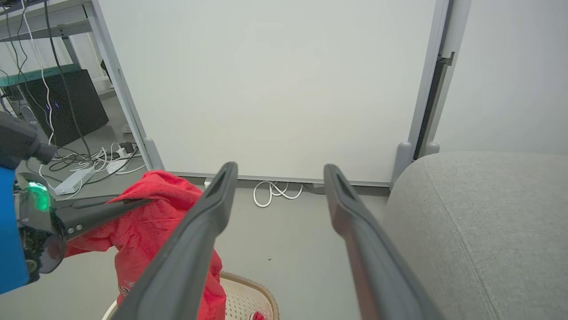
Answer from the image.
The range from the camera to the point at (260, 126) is 74.1 cm.
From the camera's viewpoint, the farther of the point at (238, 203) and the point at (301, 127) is the point at (238, 203).
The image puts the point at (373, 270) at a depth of 6.0 cm.
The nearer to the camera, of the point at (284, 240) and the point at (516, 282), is the point at (516, 282).
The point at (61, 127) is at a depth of 146.1 cm.
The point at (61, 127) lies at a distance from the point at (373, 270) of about 213.2 cm.
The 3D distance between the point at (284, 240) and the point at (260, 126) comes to 38.0 cm.
